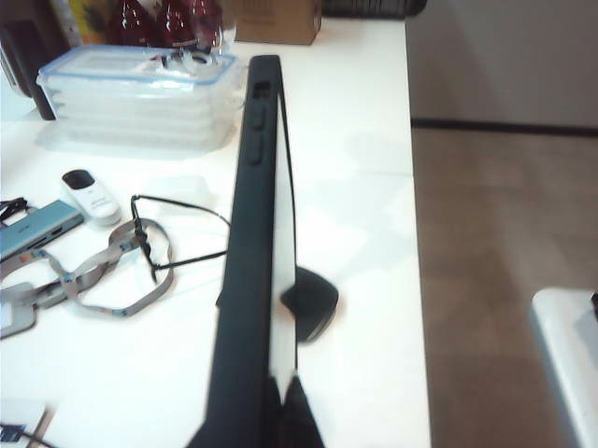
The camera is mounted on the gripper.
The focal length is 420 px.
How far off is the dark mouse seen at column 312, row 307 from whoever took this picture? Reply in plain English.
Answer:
The dark mouse seen at column 312, row 307 is at a depth of 41.2 cm.
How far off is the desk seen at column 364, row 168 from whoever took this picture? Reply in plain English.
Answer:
The desk seen at column 364, row 168 is at a depth of 64.9 cm.
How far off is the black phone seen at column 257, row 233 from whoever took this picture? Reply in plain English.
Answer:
The black phone seen at column 257, row 233 is at a depth of 8.8 cm.
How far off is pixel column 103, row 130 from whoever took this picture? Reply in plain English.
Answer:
Pixel column 103, row 130 is at a depth of 69.7 cm.
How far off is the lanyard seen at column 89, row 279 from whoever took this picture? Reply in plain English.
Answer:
The lanyard seen at column 89, row 279 is at a depth of 46.5 cm.
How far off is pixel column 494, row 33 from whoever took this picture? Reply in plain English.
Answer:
Pixel column 494, row 33 is at a depth of 188.4 cm.
